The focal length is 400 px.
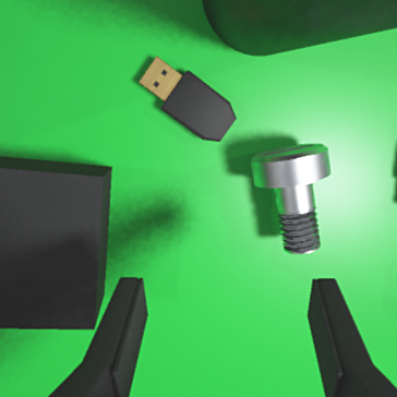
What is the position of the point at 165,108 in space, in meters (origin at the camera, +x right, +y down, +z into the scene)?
(-0.012, -0.034, 0.155)

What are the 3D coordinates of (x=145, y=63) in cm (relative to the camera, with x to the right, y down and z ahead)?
(-2.0, -5.2, 15.8)

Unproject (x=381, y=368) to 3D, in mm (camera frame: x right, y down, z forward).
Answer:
(94, 87, 198)

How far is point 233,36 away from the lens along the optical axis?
0.137 m

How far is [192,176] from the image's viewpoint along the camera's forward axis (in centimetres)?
16.8

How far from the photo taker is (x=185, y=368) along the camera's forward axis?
18.5 centimetres

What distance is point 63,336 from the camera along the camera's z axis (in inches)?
6.92

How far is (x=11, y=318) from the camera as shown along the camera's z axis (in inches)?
5.52

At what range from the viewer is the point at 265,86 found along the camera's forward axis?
0.164 m

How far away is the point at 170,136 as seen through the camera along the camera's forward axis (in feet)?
0.539

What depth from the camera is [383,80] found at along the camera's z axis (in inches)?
6.65

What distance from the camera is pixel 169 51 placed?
158 millimetres
